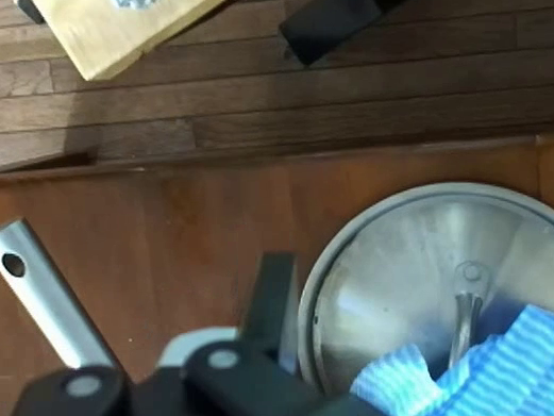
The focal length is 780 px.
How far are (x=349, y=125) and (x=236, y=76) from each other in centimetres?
21.1

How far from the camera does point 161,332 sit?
50.8 centimetres

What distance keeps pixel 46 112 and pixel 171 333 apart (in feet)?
3.41

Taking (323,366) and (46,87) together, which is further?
(46,87)

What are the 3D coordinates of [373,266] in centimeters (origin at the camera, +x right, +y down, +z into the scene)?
(5.8, 3.5, 45.9)

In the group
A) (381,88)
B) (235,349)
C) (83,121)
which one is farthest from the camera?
(83,121)

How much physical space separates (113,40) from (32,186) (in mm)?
110

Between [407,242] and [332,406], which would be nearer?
[332,406]

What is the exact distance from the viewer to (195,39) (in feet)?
4.42

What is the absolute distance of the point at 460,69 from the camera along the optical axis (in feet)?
4.03

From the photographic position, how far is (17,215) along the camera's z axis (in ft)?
1.70

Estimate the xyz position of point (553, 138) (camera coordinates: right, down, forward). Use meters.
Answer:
(0.154, -0.039, 0.421)

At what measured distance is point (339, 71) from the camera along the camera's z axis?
4.210 feet

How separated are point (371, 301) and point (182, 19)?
202 mm

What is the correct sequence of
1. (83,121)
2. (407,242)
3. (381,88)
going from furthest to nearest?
(83,121) > (381,88) > (407,242)

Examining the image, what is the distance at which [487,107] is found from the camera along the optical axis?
4.025 feet

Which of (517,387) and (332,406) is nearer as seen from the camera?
(332,406)

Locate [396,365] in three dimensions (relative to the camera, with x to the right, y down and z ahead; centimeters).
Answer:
(6.1, 8.0, 39.2)

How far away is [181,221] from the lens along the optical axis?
0.49 meters

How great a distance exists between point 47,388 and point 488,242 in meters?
0.36

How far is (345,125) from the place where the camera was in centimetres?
129.7

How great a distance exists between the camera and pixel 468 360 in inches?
14.77

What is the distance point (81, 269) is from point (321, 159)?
173mm
